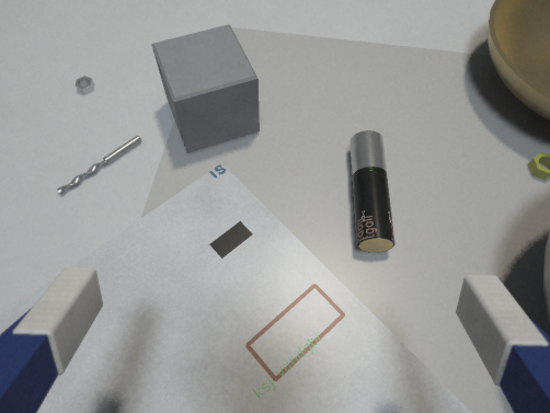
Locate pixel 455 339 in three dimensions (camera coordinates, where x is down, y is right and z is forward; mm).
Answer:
(61, 83, 199)

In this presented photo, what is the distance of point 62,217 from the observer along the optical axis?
0.747 ft

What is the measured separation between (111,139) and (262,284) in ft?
0.449

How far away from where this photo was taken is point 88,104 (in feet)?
0.875

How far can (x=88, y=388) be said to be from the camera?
16.1 cm

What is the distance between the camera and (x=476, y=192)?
0.783 ft

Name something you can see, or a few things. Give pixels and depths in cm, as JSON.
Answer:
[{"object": "nut", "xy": [547, 162], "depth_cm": 24.6}, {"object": "battery", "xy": [370, 193], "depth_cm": 21.6}, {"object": "block", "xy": [208, 87], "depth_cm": 21.4}]

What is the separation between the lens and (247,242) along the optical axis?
0.626ft

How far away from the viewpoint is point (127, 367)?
0.164 meters

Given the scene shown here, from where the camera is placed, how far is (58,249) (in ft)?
0.718

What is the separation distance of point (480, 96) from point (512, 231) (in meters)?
0.095

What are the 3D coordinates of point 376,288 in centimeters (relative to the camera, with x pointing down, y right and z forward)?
(4.0, 4.9, 21.0)

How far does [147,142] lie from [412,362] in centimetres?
18.2

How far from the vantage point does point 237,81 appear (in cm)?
21.7
